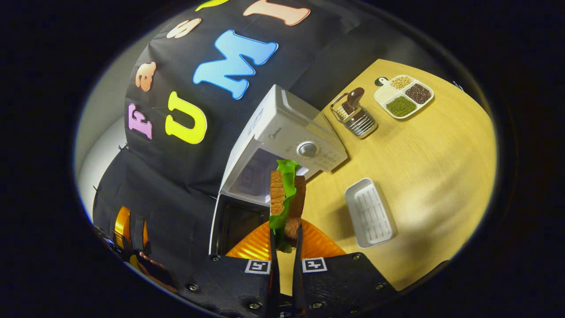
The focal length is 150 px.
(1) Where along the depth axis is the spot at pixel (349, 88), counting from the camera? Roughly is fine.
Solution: The spot at pixel (349, 88) sits about 45 centimetres away.
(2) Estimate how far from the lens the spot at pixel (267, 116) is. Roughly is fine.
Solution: Close to 26 centimetres.
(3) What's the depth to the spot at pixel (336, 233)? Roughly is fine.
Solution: Depth: 29 centimetres.
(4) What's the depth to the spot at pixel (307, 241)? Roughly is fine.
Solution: It's 9 centimetres away.
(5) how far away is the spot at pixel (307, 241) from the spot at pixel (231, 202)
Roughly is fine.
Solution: Estimated: 46 centimetres.
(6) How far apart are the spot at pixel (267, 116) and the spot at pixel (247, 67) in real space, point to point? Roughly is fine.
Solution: Just about 41 centimetres.
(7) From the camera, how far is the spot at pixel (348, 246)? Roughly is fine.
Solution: Roughly 24 centimetres.
